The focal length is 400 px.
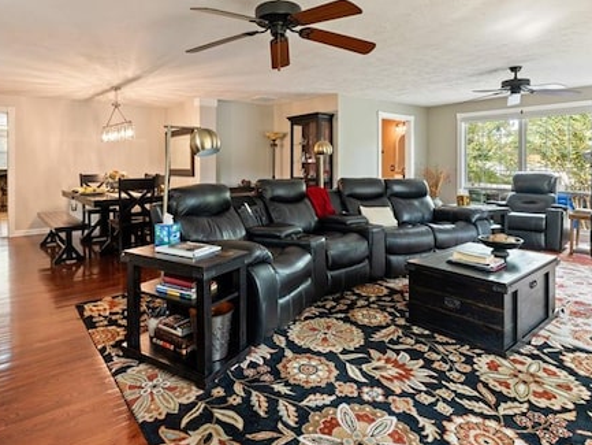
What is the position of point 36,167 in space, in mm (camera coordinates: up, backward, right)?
(942, -6556, -4471)

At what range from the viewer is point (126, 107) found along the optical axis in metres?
7.41

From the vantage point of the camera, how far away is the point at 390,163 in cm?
920

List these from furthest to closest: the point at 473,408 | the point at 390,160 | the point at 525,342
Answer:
the point at 390,160
the point at 525,342
the point at 473,408

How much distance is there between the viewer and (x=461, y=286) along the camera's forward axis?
2.81 metres

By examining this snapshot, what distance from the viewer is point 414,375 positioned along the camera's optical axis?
2372 mm

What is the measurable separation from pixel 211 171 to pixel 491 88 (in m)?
4.75

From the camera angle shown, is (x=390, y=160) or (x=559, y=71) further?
(x=390, y=160)

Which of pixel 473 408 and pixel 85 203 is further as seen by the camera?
pixel 85 203

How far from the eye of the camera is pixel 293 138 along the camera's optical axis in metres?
7.47

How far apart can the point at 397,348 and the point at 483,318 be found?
58 centimetres

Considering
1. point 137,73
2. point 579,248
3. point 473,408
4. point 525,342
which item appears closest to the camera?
point 473,408

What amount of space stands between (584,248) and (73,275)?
6.72 meters

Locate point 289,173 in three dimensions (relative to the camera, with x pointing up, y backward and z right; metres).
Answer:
(0.96, -7.74, -0.16)

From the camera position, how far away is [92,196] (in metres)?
5.18

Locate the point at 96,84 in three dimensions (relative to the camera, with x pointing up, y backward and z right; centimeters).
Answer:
(193, -535, -280)

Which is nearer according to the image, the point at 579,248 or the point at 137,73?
the point at 137,73

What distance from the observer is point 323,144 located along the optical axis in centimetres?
569

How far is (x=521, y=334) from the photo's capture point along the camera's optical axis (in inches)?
111

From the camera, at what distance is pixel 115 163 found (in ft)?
24.7

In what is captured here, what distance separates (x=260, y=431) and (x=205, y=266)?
0.81 m

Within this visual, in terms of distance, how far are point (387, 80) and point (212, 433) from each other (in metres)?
5.13

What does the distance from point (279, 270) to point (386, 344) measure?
854 millimetres
